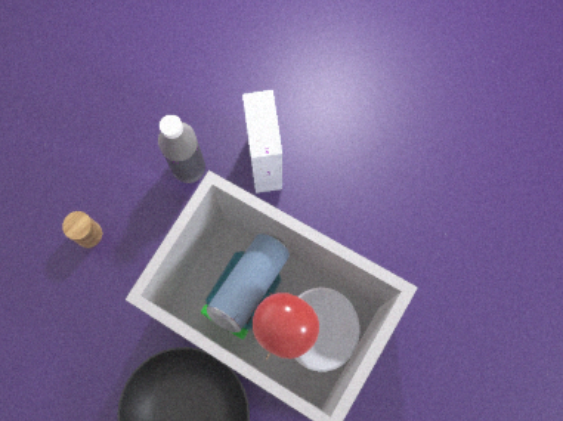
[request] What distance separates the bottle at (181, 149) from the camera (centimetres)?
[reply] 81.8 centimetres
[request] What distance separates the bowl at (331, 330) from the camera (centimetres)?
[reply] 80.7 centimetres
[request] What distance separates the point at (197, 381) from the camera (centimetres)?
[reply] 84.5 centimetres
